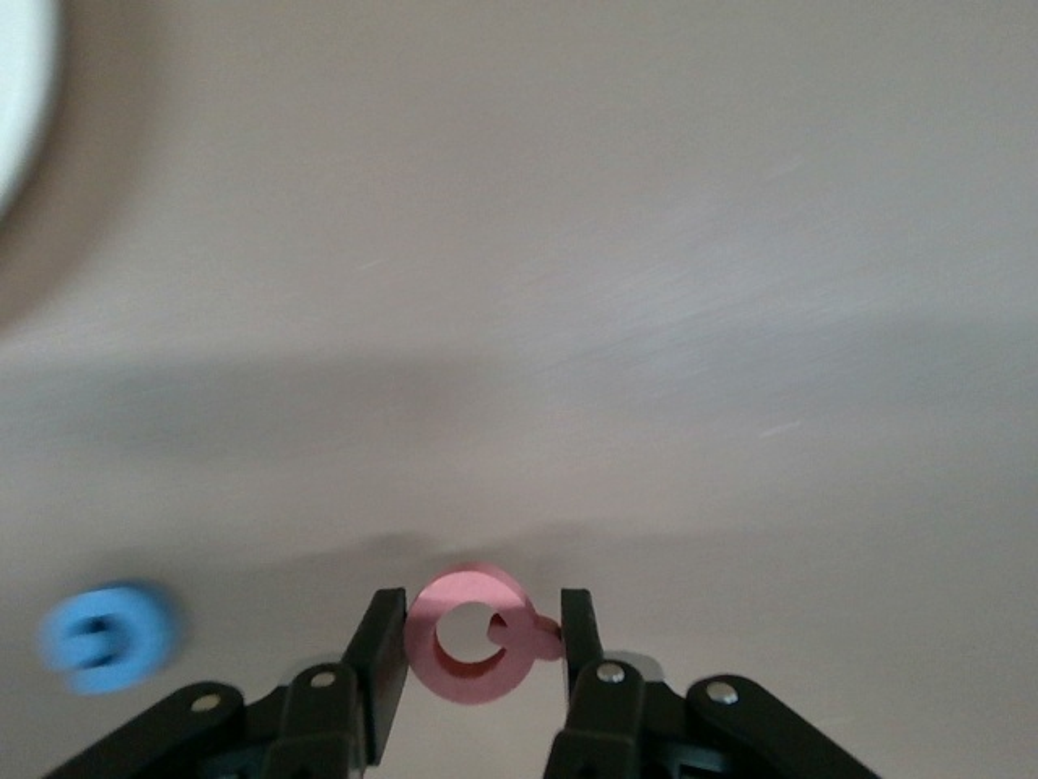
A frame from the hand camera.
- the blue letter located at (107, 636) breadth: 4 centimetres
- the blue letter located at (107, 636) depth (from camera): 19 centimetres
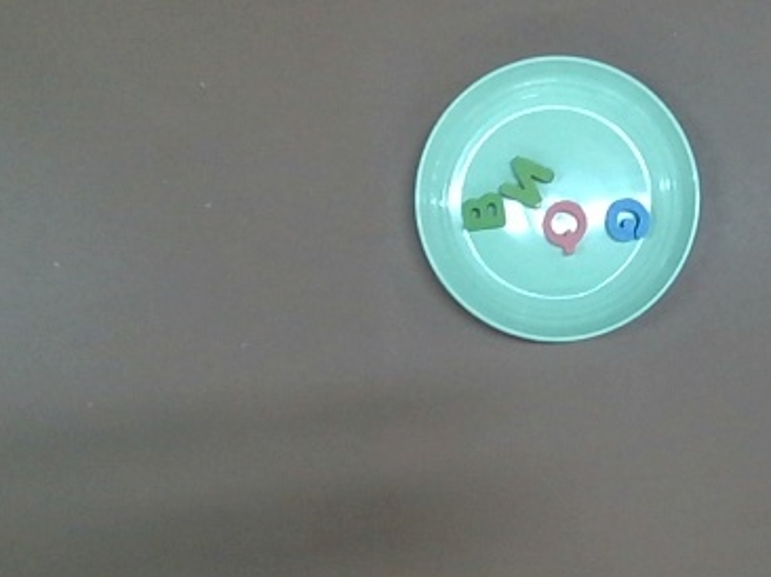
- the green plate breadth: 20 centimetres
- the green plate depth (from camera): 59 centimetres
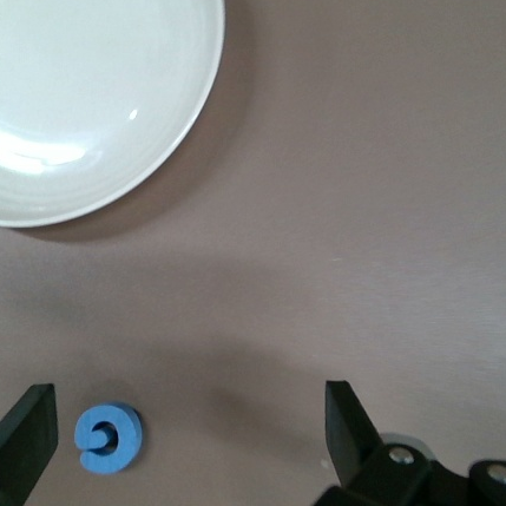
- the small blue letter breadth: 3 centimetres
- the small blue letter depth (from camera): 22 centimetres
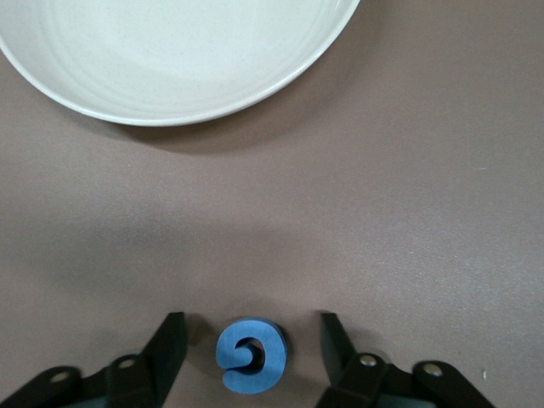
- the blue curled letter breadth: 3 centimetres
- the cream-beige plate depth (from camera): 18 centimetres
